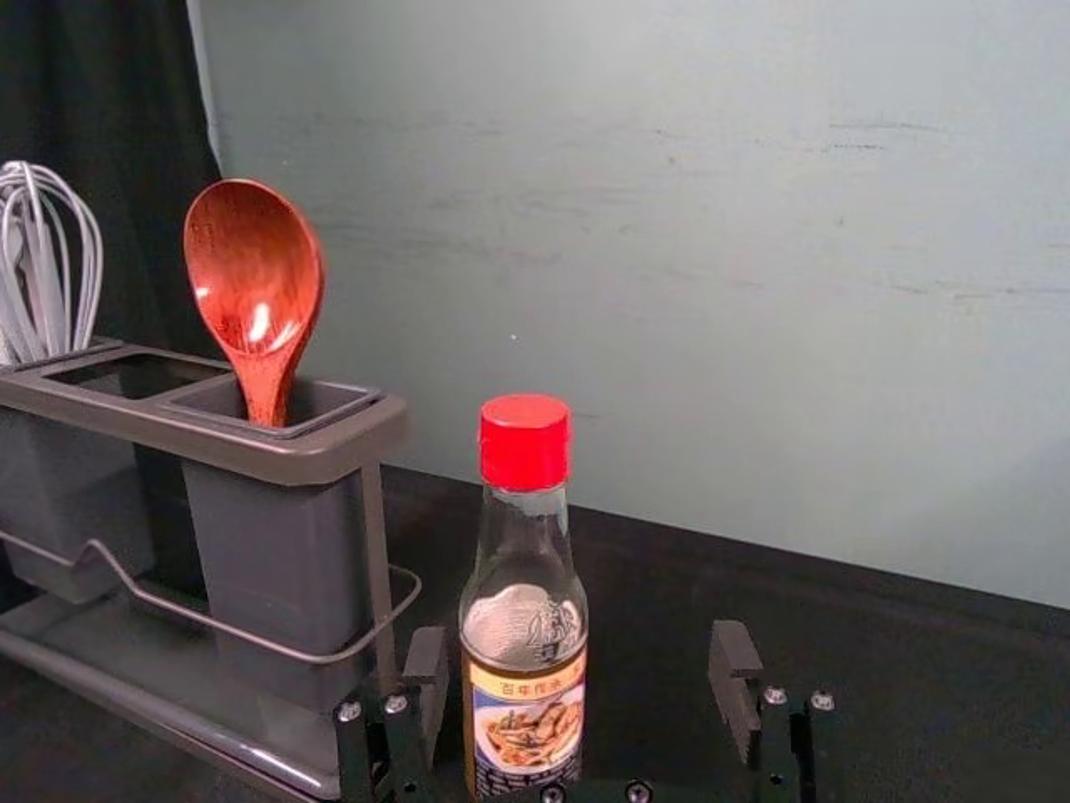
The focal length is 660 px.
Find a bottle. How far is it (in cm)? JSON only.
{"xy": [527, 619], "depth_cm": 21.3}
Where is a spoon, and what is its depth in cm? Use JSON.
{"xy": [254, 295], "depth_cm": 26.2}
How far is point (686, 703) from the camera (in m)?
0.329
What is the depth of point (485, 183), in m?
0.763
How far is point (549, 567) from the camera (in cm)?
21.5
